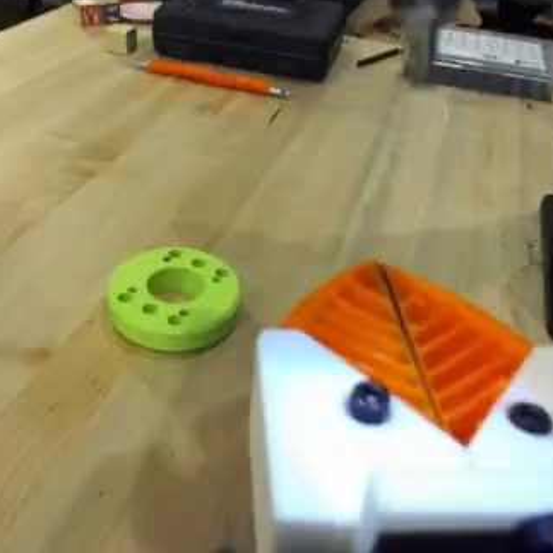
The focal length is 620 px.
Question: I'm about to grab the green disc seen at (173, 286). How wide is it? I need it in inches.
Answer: The green disc seen at (173, 286) has a width of 3.3 inches.

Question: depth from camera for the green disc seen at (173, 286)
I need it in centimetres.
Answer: Seen from the camera, the green disc seen at (173, 286) lies at a depth of 42.7 centimetres.

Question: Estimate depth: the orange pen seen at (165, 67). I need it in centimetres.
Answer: The estimated depth of the orange pen seen at (165, 67) from the camera is 76.7 centimetres.

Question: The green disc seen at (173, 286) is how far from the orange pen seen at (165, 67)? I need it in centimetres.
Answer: The distance from the orange pen seen at (165, 67) to the green disc seen at (173, 286) is 42.4 centimetres.

